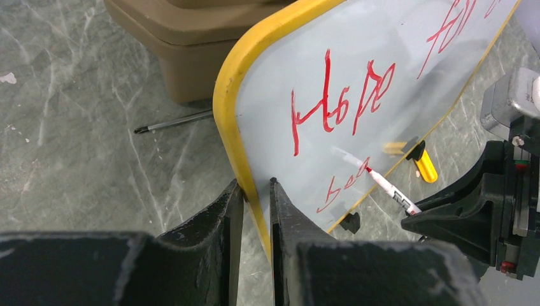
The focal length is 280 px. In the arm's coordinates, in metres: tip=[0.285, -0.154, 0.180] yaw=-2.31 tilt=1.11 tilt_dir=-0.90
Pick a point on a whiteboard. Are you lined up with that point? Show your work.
Whiteboard: at (351, 86)
Going straight down, the gripper lands at: (257, 187)
Offset right in the picture ≈ 0.036 m
Offset up in the picture ≈ 0.048 m
Picture right, in the arm's axes = (cos(yaw), sin(yaw)) = (cos(-2.31), sin(-2.31)) = (-0.674, -0.739)
Picture up, in the arm's axes = (-sin(yaw), cos(yaw)) = (0.739, -0.674)
Move = offset right · picture right + offset up · picture up = 0.036 · (-0.674, -0.739) + 0.048 · (0.739, -0.674) = (0.011, -0.059) m
New position = tip + move = (0.285, -0.154) + (0.011, -0.059) = (0.296, -0.213) m
Length of the move = √(0.011² + (-0.059)²) = 0.060 m
Lined up (within 0.02 m)? 0.060 ≥ 0.02, so no
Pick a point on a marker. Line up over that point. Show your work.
Marker: at (411, 208)
Going straight down, the gripper lands at: (257, 187)
Offset right in the picture ≈ 0.181 m
Offset up in the picture ≈ -0.009 m
Picture right, in the arm's axes = (cos(yaw), sin(yaw)) = (cos(-2.31), sin(-2.31)) = (-0.674, -0.739)
Picture up, in the arm's axes = (-sin(yaw), cos(yaw)) = (0.739, -0.674)
Move = offset right · picture right + offset up · picture up = 0.181 · (-0.674, -0.739) + (-0.009) · (0.739, -0.674) = (-0.129, -0.128) m
New position = tip + move = (0.285, -0.154) + (-0.129, -0.128) = (0.156, -0.282) m
Length of the move = √((-0.129)² + (-0.128)²) = 0.182 m
Lined up before moving (within 0.02 m)? 0.182 ≥ 0.02, so no
